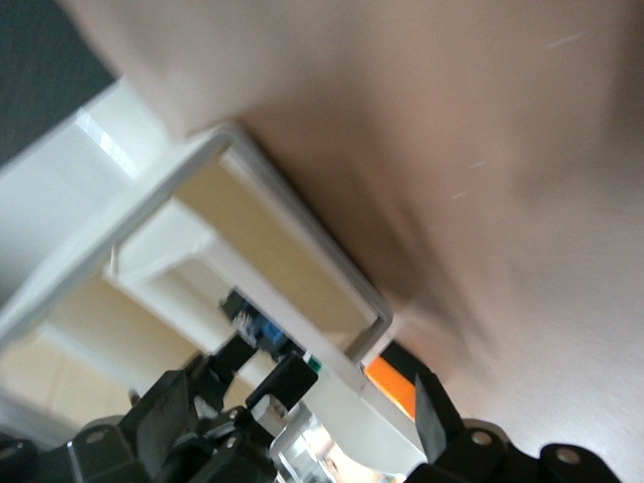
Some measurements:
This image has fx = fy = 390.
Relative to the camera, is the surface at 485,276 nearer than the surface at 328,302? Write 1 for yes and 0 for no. 1
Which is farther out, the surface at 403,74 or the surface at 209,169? the surface at 209,169
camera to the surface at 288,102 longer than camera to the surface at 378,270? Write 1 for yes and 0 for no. 0
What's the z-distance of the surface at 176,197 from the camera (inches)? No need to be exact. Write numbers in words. thirteen inches
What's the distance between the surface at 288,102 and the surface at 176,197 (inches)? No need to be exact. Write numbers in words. six inches
